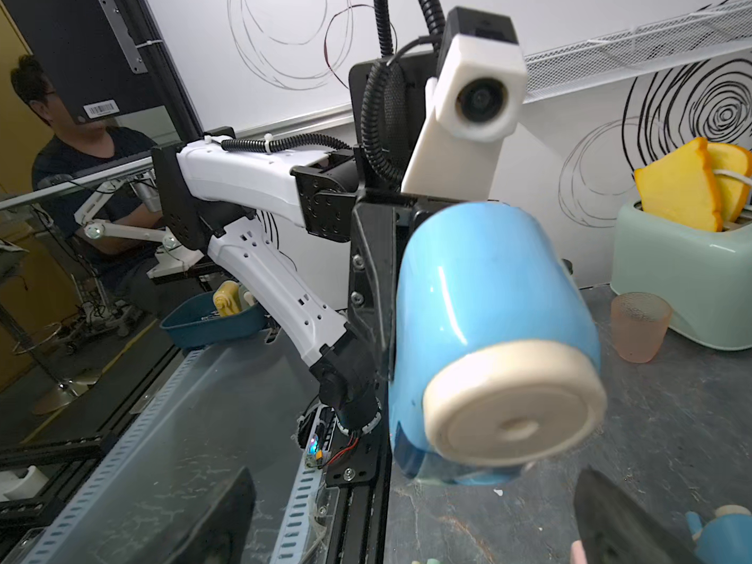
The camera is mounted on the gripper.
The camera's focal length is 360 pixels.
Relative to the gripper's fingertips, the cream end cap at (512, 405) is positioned 0.9 inches right, 0.9 inches up and 0.2 inches forward.
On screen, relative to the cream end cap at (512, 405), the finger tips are lower.
